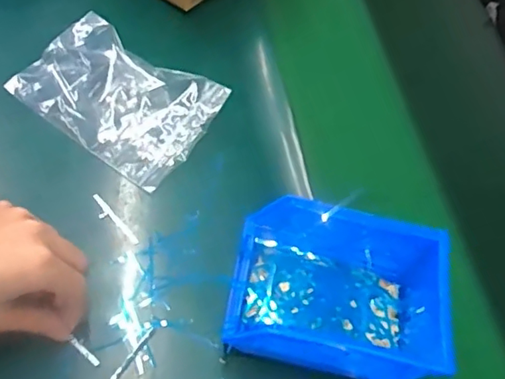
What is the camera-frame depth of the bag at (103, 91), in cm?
50.5
